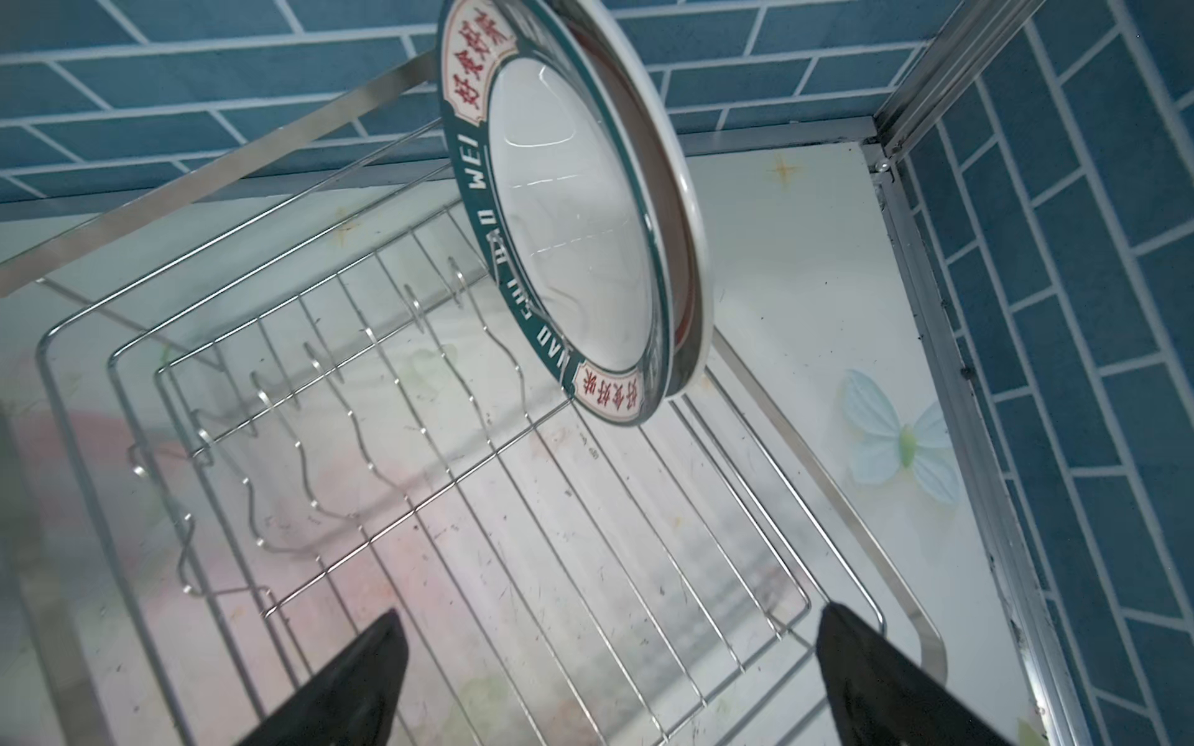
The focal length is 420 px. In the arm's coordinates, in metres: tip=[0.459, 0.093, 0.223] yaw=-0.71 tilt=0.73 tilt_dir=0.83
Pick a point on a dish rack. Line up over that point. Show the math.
Dish rack: pixel (367, 459)
Where the gripper would land: (593, 550)
Error right in the picture: about -0.163 m
Error up in the picture: about 0.058 m
Picture right, in the arm's axes = (cos(yaw), sin(yaw)) = (cos(-0.71), sin(-0.71)) = (0.758, -0.652)
Picture up, in the arm's axes = (-sin(yaw), cos(yaw)) = (0.652, 0.758)
Move = error right * picture right + error up * picture up = -0.163 * (0.758, -0.652) + 0.058 * (0.652, 0.758) = (-0.086, 0.150) m
New position = tip + move = (0.459, 0.093) + (-0.086, 0.150) = (0.373, 0.243) m
Distance to move = sqrt((-0.086)^2 + 0.150^2) = 0.173 m
Lined up to begin with (within 0.02 m)? 0.173 >= 0.02, so no
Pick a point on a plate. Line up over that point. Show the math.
Plate: pixel (553, 182)
Where the gripper would land: (593, 550)
Error right in the picture: about -0.023 m
Error up in the picture: about 0.179 m
Picture right, in the arm's axes = (cos(yaw), sin(yaw)) = (cos(-0.71), sin(-0.71)) = (0.758, -0.652)
Picture up, in the arm's axes = (-sin(yaw), cos(yaw)) = (0.652, 0.758)
Move = error right * picture right + error up * picture up = -0.023 * (0.758, -0.652) + 0.179 * (0.652, 0.758) = (0.099, 0.151) m
New position = tip + move = (0.459, 0.093) + (0.099, 0.151) = (0.558, 0.244) m
Distance to move = sqrt(0.099^2 + 0.151^2) = 0.181 m
Lined up to begin with (within 0.02 m)? 0.181 >= 0.02, so no
